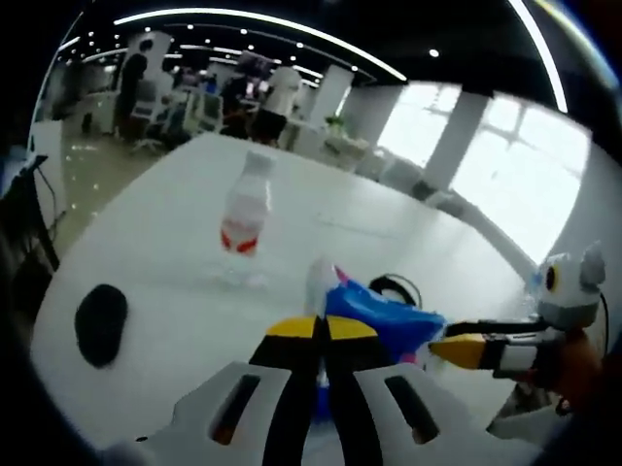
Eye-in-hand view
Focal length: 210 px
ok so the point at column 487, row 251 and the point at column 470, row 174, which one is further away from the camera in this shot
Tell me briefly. The point at column 470, row 174 is more distant.
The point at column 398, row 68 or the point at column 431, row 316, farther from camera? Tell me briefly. Farther: the point at column 398, row 68
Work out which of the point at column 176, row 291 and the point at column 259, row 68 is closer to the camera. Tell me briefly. It's the point at column 176, row 291.
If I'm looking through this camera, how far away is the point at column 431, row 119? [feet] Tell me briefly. I'd say 9.4 ft.
